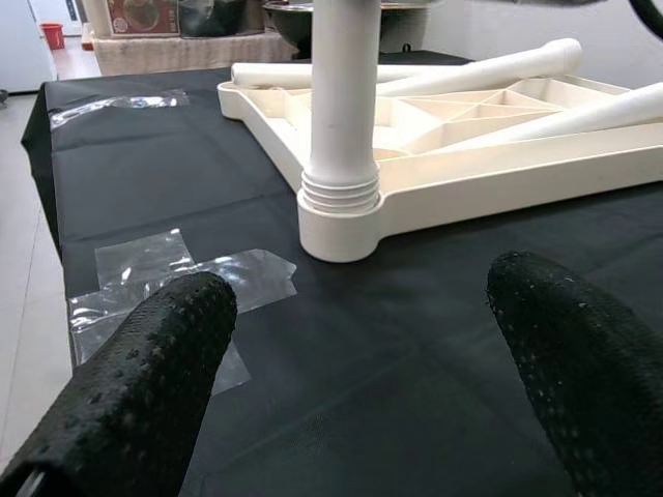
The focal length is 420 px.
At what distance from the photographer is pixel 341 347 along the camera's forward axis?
0.21 metres

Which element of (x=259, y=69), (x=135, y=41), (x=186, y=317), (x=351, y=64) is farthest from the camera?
(x=135, y=41)

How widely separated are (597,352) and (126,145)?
0.47m

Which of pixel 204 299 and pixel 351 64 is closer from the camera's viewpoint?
pixel 204 299

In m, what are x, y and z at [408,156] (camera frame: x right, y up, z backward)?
(0.056, 0.073, -0.318)

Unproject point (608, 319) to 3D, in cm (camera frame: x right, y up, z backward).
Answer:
(4.5, -1.1, -6.9)

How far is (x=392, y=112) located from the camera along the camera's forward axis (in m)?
0.46

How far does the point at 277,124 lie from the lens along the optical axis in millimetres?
469

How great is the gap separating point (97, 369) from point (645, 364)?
0.262 ft

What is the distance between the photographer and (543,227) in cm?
31.7

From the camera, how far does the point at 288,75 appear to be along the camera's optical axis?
502mm

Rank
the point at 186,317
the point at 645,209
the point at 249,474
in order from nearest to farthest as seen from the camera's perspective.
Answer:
the point at 186,317, the point at 249,474, the point at 645,209

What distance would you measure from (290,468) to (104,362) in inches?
4.55

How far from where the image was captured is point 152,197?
1.134ft

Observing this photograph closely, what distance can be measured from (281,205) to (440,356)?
183 millimetres

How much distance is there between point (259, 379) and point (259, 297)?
0.06 m

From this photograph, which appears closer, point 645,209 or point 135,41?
point 645,209

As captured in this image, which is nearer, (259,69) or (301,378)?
(301,378)

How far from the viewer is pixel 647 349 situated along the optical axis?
0.06 m

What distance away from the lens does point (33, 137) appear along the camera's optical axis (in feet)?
2.35

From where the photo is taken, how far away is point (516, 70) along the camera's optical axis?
0.54m

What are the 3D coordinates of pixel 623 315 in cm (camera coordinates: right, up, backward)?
(4.8, -1.0, -6.9)

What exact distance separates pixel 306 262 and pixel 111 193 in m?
0.19
